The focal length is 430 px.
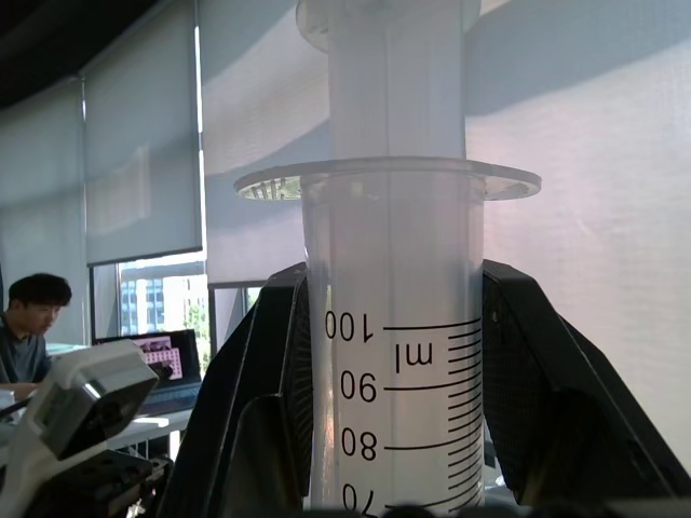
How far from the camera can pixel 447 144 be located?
8.2cm

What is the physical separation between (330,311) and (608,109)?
835mm

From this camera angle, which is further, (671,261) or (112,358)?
(671,261)

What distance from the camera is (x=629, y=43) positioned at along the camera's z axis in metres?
0.705

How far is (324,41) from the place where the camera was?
8.6cm

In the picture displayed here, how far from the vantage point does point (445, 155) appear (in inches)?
3.23

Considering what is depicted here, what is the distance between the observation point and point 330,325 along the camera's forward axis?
0.083 metres

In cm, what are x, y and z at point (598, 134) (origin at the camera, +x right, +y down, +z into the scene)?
(45.1, -21.9, 73.5)

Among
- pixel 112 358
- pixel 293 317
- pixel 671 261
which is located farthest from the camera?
pixel 671 261

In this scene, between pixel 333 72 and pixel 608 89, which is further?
pixel 608 89

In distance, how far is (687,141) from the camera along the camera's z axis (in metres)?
0.654

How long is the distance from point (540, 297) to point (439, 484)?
0.040 meters

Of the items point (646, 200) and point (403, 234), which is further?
point (646, 200)

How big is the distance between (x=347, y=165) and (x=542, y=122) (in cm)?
84.7

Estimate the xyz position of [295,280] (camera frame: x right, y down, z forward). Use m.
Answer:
(-0.009, 0.004, 0.088)

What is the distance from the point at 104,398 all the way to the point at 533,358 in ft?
0.592

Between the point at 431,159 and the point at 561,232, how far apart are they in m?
0.800

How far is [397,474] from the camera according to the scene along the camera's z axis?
0.268ft

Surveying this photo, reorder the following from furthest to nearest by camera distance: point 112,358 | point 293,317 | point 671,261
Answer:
point 671,261, point 112,358, point 293,317

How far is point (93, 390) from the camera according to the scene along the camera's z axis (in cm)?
17.9

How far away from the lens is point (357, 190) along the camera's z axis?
3.08 inches

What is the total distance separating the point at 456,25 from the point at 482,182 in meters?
0.031

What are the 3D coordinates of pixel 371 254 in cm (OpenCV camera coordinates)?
(0.6, -0.1, 7.9)
